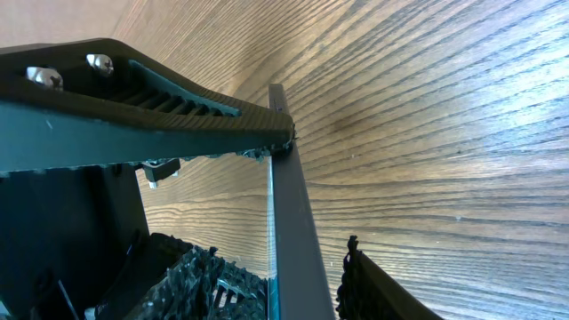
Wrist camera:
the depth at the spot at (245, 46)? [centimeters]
About 28.8cm.

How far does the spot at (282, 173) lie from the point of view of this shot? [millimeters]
About 75mm.

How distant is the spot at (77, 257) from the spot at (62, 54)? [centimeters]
About 7.1cm.

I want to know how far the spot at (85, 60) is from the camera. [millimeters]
About 87mm.

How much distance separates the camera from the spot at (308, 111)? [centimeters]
About 23.7cm.

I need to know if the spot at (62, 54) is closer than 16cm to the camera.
Yes.

